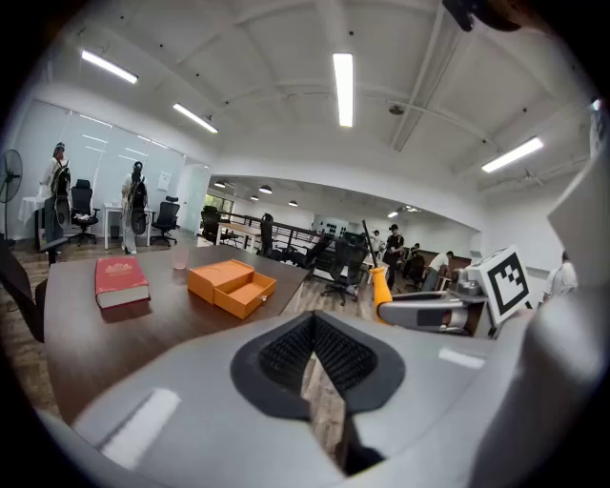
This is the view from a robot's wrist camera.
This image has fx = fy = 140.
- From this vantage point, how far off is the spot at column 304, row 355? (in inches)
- around 3.4 in
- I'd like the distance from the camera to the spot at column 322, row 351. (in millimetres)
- around 87 mm
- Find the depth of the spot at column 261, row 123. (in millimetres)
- around 3073 mm
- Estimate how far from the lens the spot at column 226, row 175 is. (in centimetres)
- around 375.4 cm
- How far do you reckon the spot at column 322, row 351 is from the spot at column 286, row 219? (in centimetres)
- around 490.2 cm
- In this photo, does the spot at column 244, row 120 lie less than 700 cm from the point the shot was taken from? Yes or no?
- yes
